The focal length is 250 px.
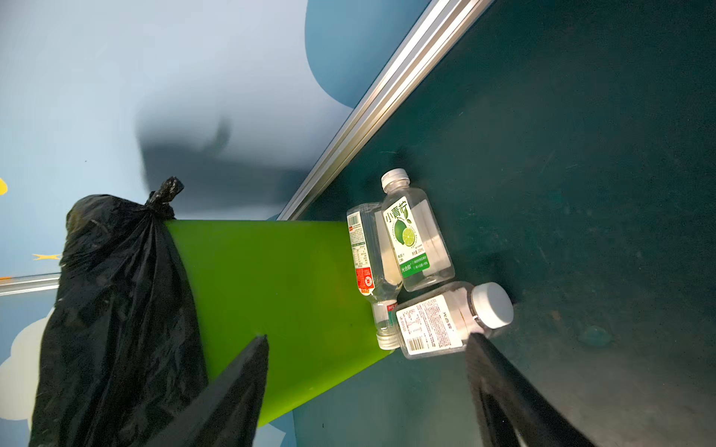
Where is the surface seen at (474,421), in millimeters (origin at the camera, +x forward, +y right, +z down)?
(303, 137, 244)

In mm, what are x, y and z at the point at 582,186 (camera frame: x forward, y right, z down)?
(220, 194, -15)

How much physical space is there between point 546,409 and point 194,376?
305mm

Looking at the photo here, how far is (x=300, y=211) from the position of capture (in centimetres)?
54.7

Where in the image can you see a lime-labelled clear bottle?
[412,240]

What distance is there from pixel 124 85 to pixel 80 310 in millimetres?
213

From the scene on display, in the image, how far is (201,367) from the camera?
10.10 inches

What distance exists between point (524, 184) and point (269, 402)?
1.160ft

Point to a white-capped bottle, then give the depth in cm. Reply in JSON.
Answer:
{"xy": [445, 321], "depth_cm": 28.5}

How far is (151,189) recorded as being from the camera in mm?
441

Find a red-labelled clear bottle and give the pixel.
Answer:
(366, 254)

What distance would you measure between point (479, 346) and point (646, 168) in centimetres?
21.5

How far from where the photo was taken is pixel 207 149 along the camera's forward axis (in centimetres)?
38.9

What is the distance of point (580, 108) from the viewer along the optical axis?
0.221 m

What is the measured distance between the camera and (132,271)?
0.260m

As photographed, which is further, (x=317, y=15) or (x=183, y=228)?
(x=183, y=228)

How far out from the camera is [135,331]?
238mm

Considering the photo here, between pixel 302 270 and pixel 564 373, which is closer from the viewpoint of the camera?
pixel 564 373

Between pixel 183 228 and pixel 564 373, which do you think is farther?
pixel 183 228

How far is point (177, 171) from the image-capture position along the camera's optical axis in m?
0.417
